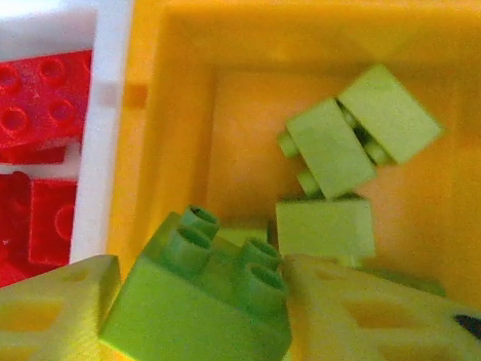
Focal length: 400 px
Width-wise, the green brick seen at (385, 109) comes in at 19 mm.
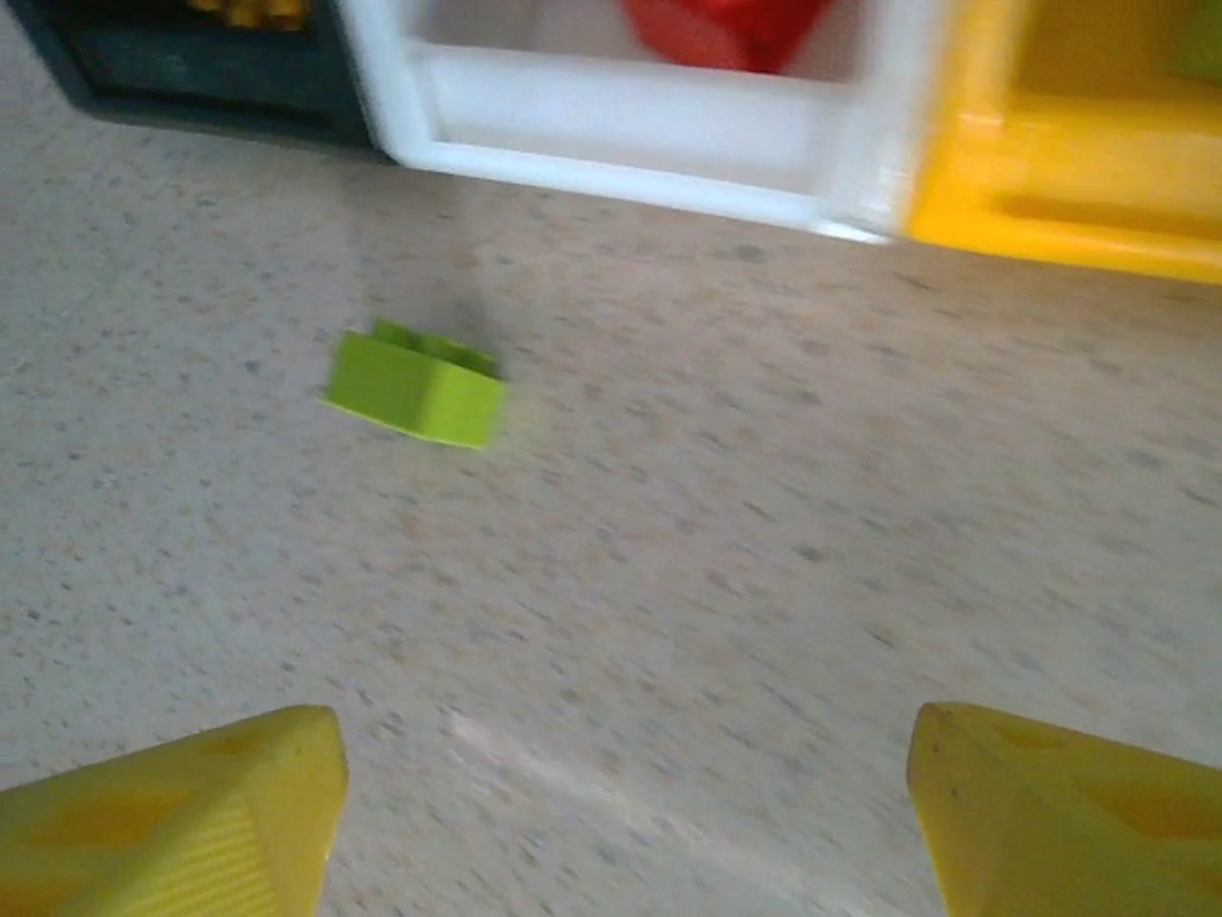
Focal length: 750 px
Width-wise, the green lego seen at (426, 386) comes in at 23 mm.
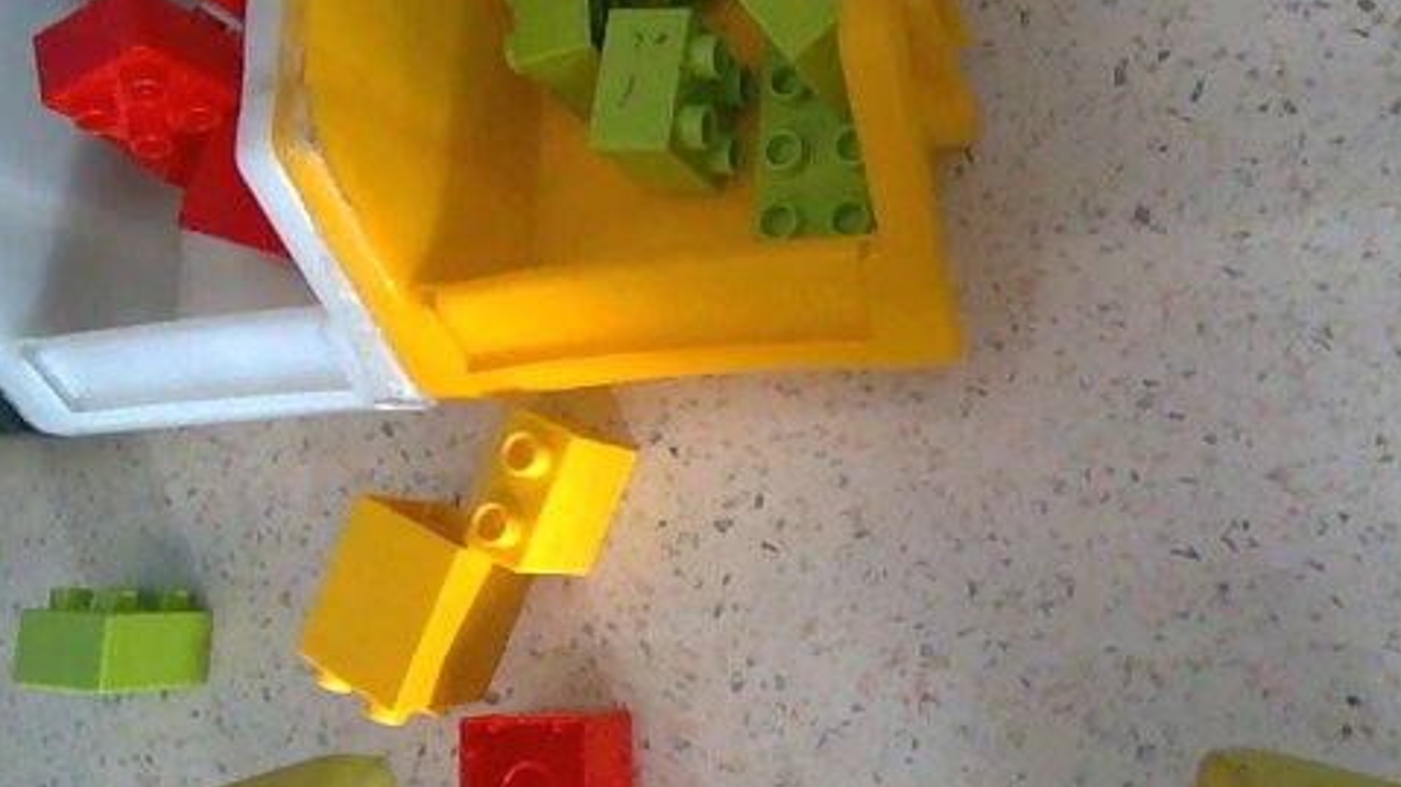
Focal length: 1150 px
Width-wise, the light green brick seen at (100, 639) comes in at 24 mm.
